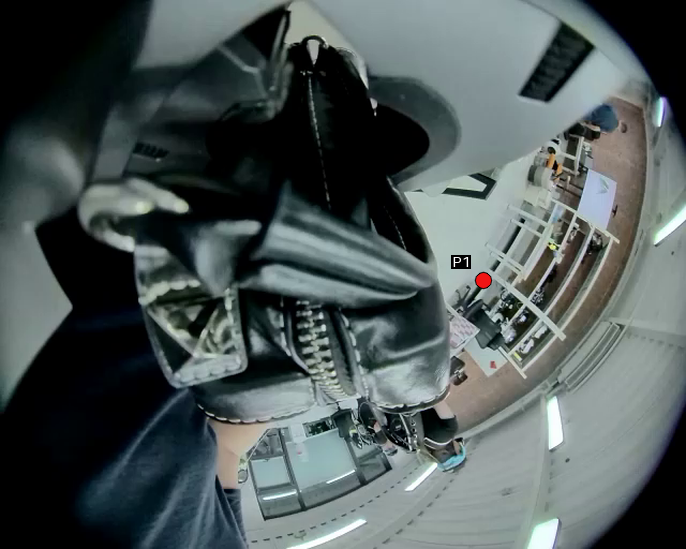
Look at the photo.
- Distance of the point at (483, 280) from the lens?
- Relative to the camera, the point at (483, 280) sits at a depth of 274 cm.
